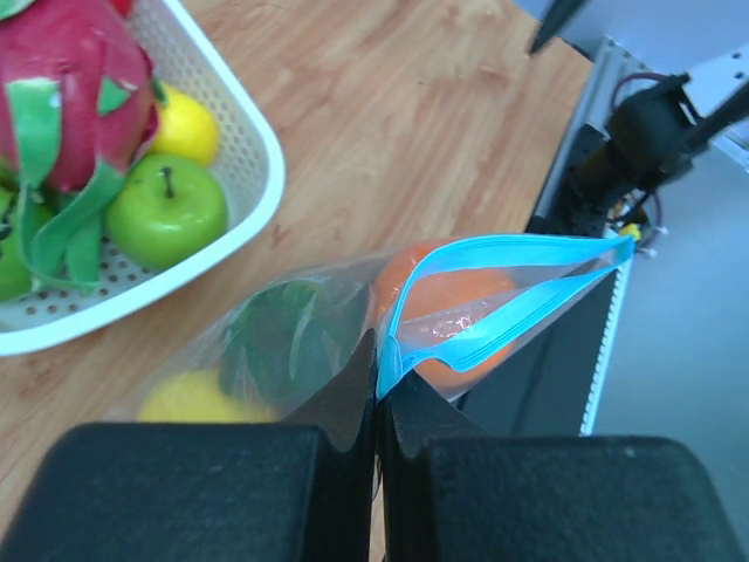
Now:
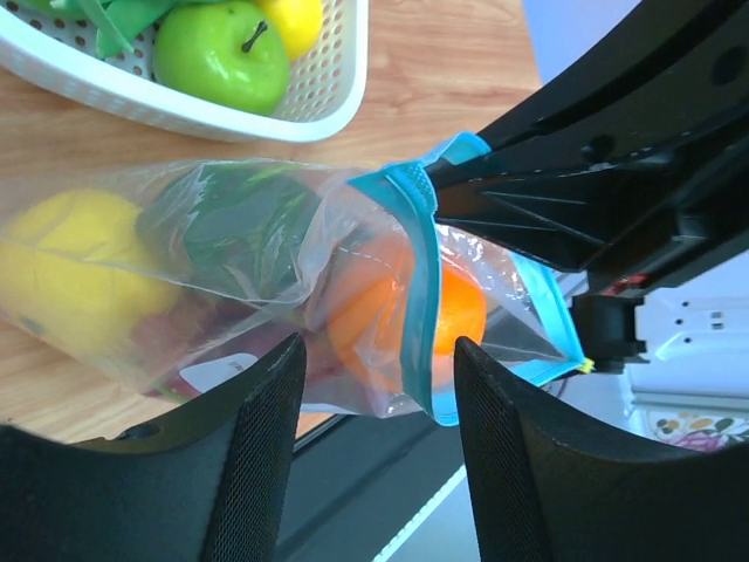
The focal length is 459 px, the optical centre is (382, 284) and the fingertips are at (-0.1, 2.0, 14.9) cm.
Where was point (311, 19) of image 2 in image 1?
[199, 120]
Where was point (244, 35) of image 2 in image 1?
[161, 187]
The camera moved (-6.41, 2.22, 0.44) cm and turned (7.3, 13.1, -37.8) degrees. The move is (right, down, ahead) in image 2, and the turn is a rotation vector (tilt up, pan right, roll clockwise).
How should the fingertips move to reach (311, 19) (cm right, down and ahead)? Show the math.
In image 1: (199, 120)
Lens distortion: small
With the camera's turn undone = (199, 120) rotated by (-7.3, -13.1, 37.8) degrees = (219, 55)
Disparity in x = 219 - 311 = -92 px
Pixels from centre = 219 - 382 = -163 px
Depth = (focal length * move right - pixels from centre * move ahead) / disparity = (459 * (-6.41) - (-163) * 0.44) / (-92) = (-2942.19 - (-71.72)) / (-92) = -2870.47 / (-92) = 31.2 cm
Right of the camera ≈ -4.9 cm
Down from the camera ≈ -18.3 cm
Offset = (right, down, depth) - fingertips = (-4.9, -18.3, 31.2) - (-0.1, 2.0, 14.9) = (-4.8, -20.3, 16.3) cm
Between the fingers? no
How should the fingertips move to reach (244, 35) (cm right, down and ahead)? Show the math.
In image 1: (161, 187)
Lens distortion: small
With the camera's turn undone = (161, 187) rotated by (-7.3, -13.1, 37.8) degrees = (137, 76)
Disparity in x = 137 - 244 = -107 px
Pixels from centre = 137 - 382 = -245 px
Depth = (focal length * move right - pixels from centre * move ahead) / disparity = (459 * (-6.41) - (-245) * 0.44) / (-107) = (-2942.19 - (-107.8)) / (-107) = -2834.39 / (-107) = 26.5 cm
Right of the camera ≈ -8.1 cm
Down from the camera ≈ -14.6 cm
Offset = (right, down, depth) - fingertips = (-8.1, -14.6, 26.5) - (-0.1, 2.0, 14.9) = (-8.0, -16.6, 11.6) cm
Between the fingers? no
